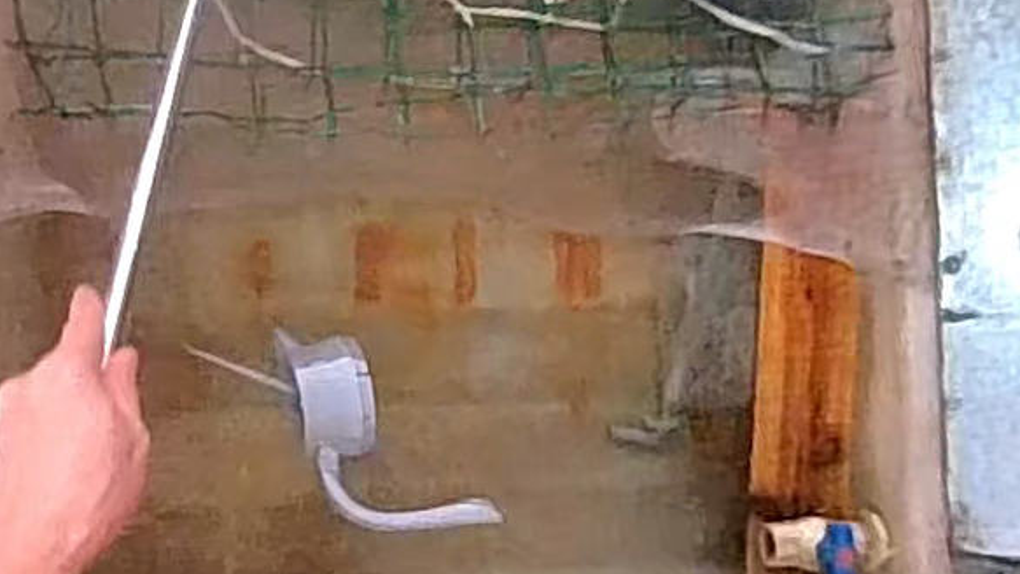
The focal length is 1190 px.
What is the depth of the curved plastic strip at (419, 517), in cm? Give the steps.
Edges: (312, 455), (501, 524)
Physical span ≈ 15.7 cm
Span in the image = sqrt((501 - 312)^2 + (524 - 455)^2) = 201 px
Distance from the camera = focal length * physical span / span in the image = 1190 * 15.7 / 201 = 93.0 cm
